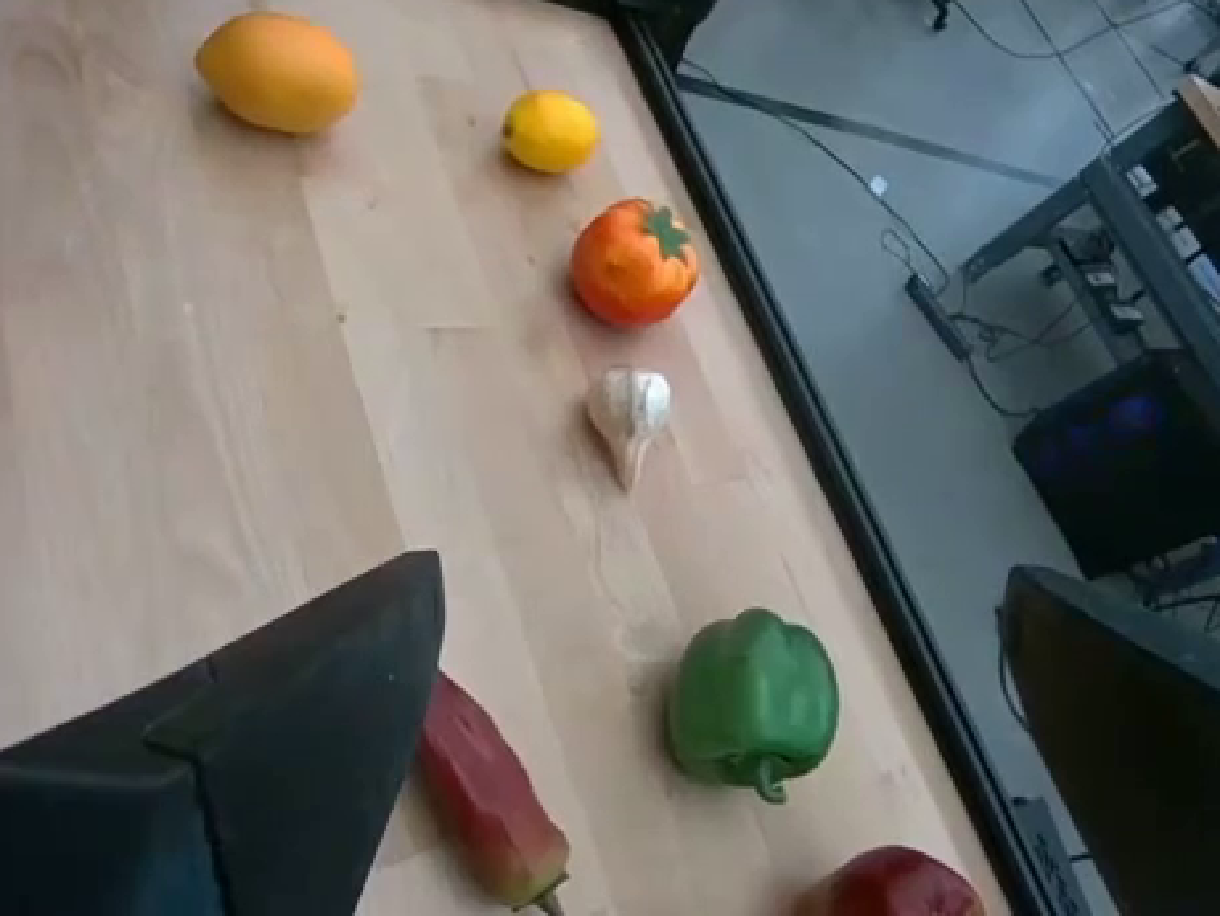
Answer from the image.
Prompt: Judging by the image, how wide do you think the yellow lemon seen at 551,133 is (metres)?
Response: Around 0.061 metres.

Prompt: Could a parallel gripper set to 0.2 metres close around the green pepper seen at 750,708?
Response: Yes.

